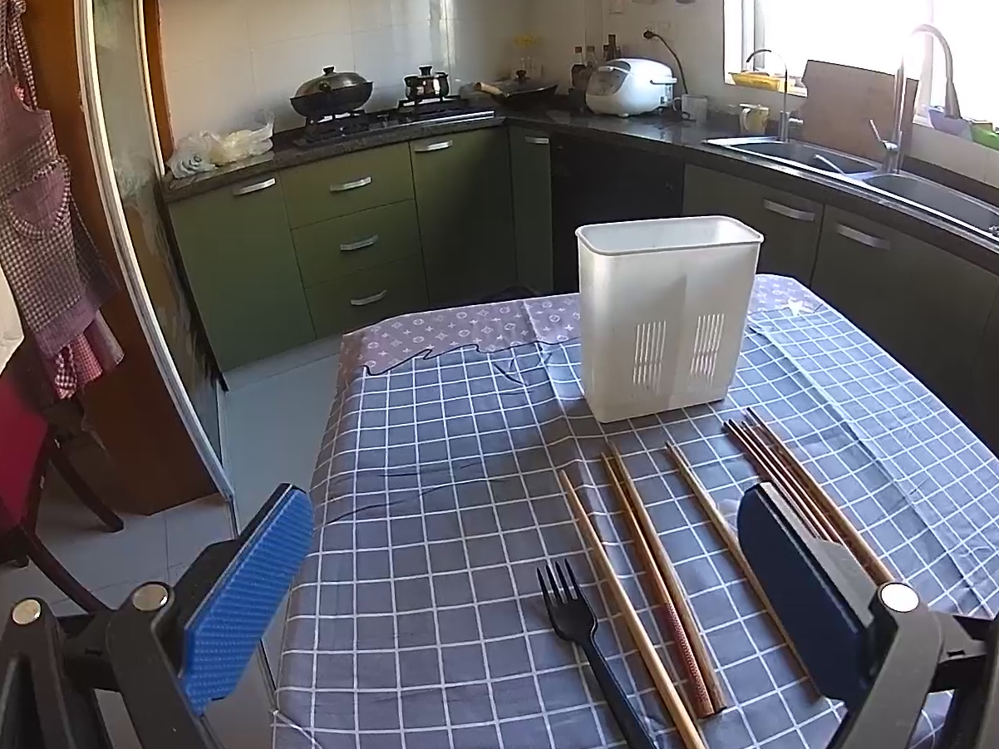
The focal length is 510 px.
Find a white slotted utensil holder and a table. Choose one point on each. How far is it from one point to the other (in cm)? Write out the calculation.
White slotted utensil holder: at (666, 319), depth ≈ 38.3 cm
Table: at (430, 436), depth ≈ 43.1 cm
Gap across the image ≈ 21.4 cm
Depth gap = 43.1 − 38.3 = 4.8 cm
Straight-line distance = √(gap across the image² + depth gap²) = √(21.4² + 4.8²) = 21.9 cm
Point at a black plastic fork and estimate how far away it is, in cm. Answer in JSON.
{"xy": [608, 685], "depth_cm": 23.5}
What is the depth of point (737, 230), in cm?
39.9
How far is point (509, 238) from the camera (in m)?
2.076
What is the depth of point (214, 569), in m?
0.074
